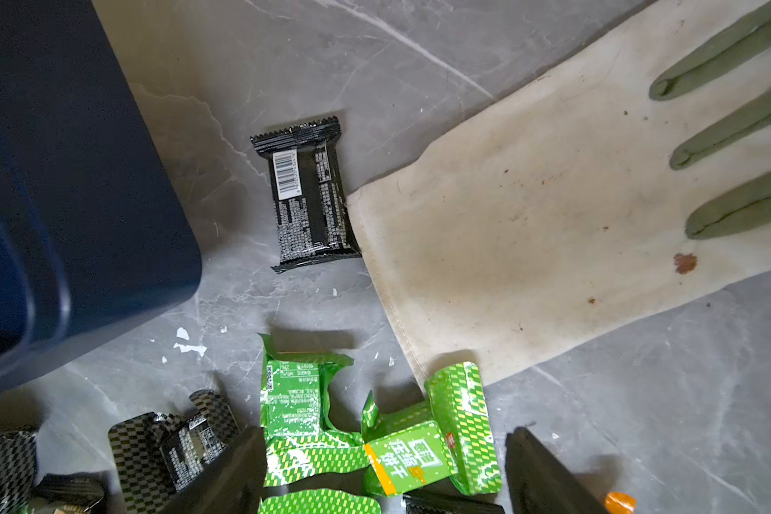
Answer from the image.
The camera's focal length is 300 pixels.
- To line the hand up with the box at pixel (57, 186), how far left or right, and how far up or down?
- left 11.7cm; up 6.5cm
- How far past the fingertips, in the pointing direction, is the box at pixel (57, 186)?
- 4.6cm
